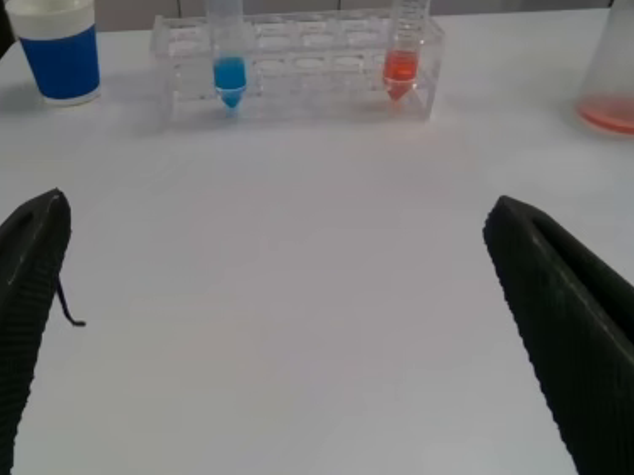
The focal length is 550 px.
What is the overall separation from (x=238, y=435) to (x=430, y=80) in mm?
340

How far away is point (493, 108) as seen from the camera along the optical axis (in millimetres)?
514

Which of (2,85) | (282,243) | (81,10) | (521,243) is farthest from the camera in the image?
(2,85)

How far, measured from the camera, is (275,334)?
0.308m

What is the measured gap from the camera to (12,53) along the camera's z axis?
0.578 meters

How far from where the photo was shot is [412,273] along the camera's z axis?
13.86 inches

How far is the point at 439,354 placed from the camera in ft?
1.011

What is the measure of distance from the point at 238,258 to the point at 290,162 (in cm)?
11.6

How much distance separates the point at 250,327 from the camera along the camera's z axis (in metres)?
0.310

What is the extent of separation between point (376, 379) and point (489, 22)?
1.739 ft

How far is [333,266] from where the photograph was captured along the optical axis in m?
0.351

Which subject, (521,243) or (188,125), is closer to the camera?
(521,243)

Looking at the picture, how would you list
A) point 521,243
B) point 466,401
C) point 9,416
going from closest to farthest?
point 9,416 < point 521,243 < point 466,401

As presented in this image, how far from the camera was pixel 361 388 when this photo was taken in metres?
0.288

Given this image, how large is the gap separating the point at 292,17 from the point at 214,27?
0.080 metres

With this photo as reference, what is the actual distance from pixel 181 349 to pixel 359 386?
3.83 inches

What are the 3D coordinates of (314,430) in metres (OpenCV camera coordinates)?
(-0.002, 0.094, 0.268)

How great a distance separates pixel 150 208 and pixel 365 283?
0.529 ft

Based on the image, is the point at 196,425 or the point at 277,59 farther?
the point at 277,59

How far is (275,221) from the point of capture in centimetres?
38.0

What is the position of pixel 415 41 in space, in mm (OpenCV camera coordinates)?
(79, -160, 460)

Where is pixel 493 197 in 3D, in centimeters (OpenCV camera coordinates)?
(12.4, -2.8, 41.5)

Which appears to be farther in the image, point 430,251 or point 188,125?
point 188,125
